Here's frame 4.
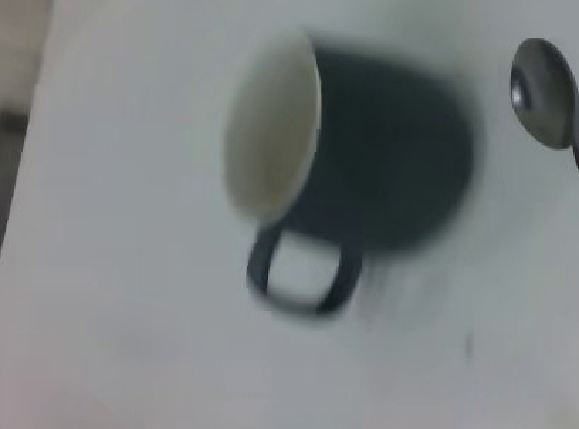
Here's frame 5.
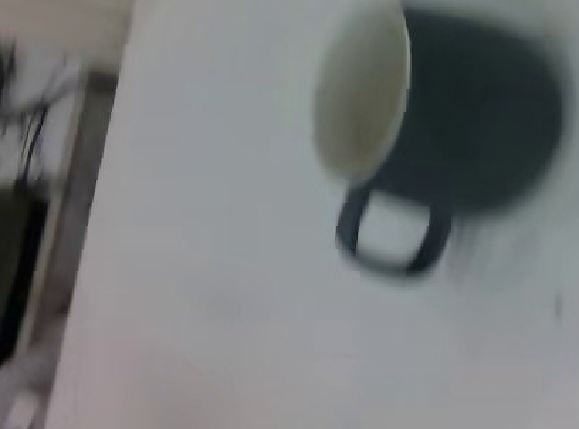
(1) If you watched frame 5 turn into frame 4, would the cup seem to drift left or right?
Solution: left
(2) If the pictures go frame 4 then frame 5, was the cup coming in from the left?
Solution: yes
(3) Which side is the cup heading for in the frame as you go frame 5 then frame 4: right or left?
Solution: left
